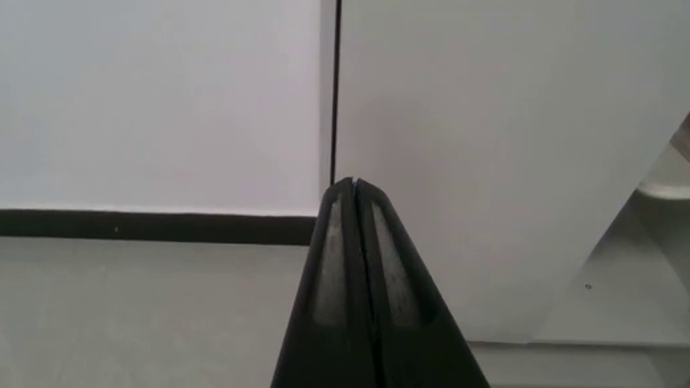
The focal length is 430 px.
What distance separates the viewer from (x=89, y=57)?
0.620 m

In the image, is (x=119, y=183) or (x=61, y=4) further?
(x=119, y=183)

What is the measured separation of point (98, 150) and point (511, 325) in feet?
2.289

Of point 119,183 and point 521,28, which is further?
point 119,183

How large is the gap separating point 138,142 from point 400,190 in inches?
20.44

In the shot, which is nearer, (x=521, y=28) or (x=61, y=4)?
(x=521, y=28)

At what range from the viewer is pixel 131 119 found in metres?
0.689

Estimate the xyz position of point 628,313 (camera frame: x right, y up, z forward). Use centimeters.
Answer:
(40.2, -17.0, 63.4)

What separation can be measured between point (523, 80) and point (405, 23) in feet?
0.323

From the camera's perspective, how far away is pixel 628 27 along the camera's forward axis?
0.302 m

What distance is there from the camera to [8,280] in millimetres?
776

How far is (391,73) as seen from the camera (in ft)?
1.040

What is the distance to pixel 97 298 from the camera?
758mm

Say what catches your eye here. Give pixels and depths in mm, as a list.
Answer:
- grey floor [94,325]: 722 mm

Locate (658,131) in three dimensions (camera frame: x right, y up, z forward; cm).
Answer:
(24.5, 4.8, 35.7)

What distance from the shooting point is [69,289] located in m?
0.768

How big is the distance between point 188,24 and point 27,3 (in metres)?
0.217

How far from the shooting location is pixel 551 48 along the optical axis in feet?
1.015
